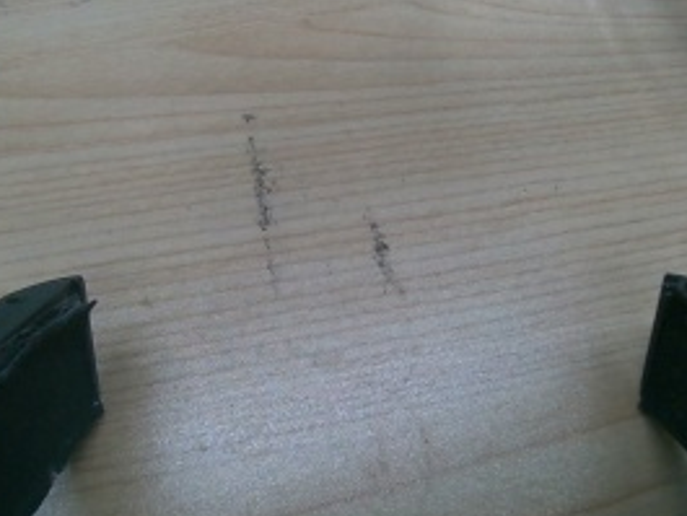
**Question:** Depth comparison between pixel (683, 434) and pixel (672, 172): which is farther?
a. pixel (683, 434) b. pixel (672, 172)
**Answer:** b

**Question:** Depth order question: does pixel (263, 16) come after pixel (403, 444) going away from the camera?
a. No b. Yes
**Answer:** b

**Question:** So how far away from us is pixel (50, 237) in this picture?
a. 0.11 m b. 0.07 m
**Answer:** a

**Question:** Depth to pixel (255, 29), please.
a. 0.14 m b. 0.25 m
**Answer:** a

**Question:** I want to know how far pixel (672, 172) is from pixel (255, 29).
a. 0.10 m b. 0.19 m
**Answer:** a

